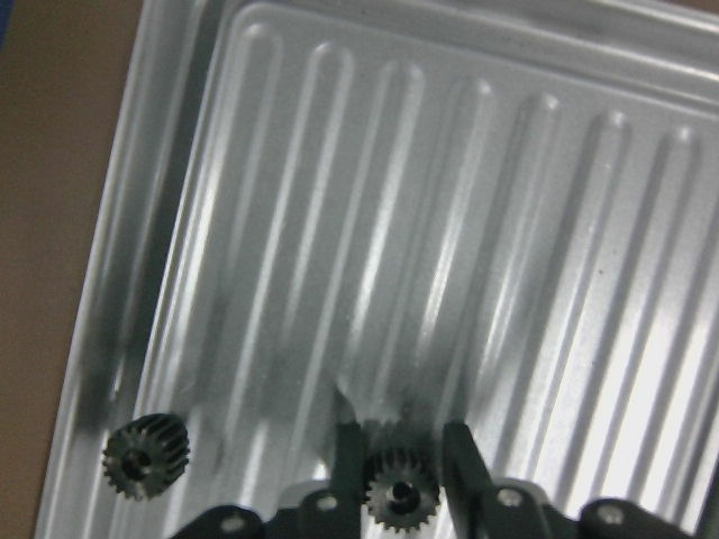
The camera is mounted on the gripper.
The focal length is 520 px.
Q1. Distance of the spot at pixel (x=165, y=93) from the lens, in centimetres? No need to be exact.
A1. 14 centimetres

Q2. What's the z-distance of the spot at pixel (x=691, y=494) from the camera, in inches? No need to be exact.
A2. 6 inches

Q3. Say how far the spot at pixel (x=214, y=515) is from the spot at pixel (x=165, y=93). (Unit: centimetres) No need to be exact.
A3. 11 centimetres

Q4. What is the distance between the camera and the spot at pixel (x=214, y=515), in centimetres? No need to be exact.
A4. 11 centimetres

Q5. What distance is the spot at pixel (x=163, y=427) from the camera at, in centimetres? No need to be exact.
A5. 15 centimetres

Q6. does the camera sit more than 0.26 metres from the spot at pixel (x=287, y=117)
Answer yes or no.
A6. no

